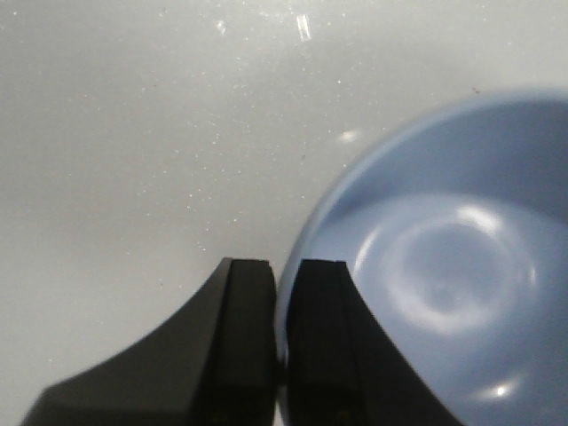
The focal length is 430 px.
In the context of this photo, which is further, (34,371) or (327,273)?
(34,371)

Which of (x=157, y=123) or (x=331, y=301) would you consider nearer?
(x=331, y=301)

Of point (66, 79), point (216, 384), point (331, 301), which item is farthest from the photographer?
point (66, 79)

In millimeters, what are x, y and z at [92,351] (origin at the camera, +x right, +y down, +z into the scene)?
(-71, 58, 162)

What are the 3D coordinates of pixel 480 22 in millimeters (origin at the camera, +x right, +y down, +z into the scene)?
(75, -65, 167)

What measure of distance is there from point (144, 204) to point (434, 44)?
0.408 ft

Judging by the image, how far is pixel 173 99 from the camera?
159 millimetres

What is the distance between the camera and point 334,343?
0.083 meters

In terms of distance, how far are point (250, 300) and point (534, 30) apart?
6.03 inches

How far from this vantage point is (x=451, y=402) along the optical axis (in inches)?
6.25

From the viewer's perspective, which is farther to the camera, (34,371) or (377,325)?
(34,371)

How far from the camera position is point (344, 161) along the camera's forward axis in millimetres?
166

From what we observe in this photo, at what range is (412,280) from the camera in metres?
0.165

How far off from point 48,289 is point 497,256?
0.167m

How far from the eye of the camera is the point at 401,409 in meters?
0.067

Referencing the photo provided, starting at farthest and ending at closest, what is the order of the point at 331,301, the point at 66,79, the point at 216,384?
the point at 66,79
the point at 331,301
the point at 216,384

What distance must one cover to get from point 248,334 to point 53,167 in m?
0.111

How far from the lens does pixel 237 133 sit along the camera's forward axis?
161mm

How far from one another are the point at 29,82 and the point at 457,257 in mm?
169

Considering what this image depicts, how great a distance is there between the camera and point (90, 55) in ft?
0.514

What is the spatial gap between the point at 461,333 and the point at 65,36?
18.1 centimetres

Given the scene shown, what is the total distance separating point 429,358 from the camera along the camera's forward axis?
0.164m

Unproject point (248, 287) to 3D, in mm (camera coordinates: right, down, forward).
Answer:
(-9, 22, 102)
